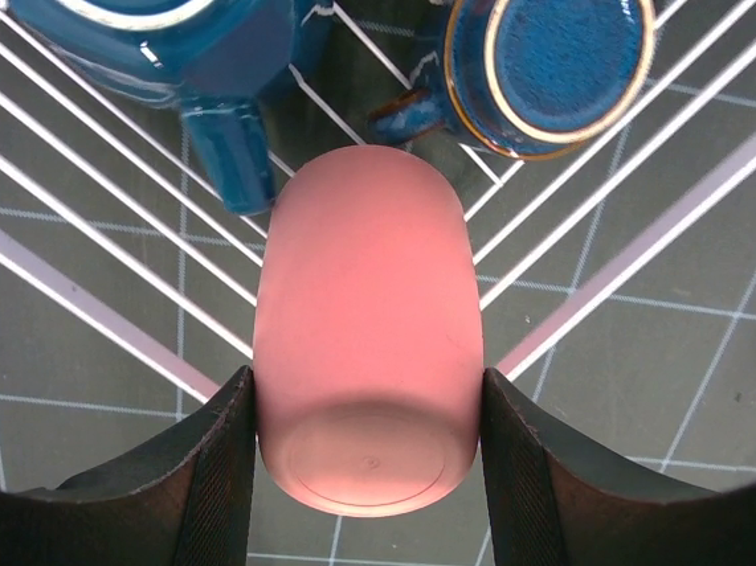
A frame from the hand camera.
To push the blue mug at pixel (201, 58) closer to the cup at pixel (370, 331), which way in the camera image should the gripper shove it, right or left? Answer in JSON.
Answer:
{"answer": "right"}
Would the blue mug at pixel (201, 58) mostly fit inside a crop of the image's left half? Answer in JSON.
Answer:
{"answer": "yes"}
